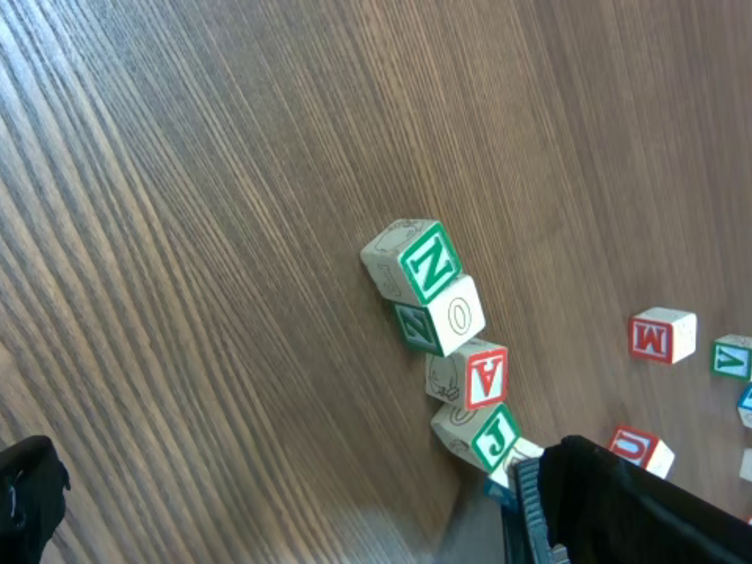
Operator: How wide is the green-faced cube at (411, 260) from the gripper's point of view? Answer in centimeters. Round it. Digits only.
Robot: 4
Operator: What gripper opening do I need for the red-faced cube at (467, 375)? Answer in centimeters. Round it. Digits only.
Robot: 4
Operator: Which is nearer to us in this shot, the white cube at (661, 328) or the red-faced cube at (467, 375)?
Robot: red-faced cube
